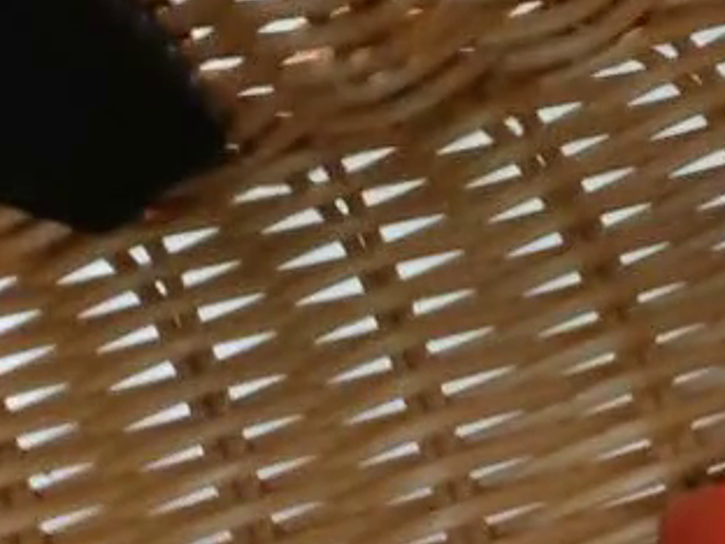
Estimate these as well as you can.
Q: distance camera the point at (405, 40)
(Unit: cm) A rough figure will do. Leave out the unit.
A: 18
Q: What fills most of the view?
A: A brown woven surface
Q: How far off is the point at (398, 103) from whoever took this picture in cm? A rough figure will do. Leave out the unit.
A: 19
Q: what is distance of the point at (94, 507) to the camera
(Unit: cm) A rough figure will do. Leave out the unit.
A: 18
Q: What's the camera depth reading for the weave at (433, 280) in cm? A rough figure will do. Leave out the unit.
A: 19
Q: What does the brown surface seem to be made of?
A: It seems to be made of wicker or a similar woven material.
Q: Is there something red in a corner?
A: Yes, at the bottom right
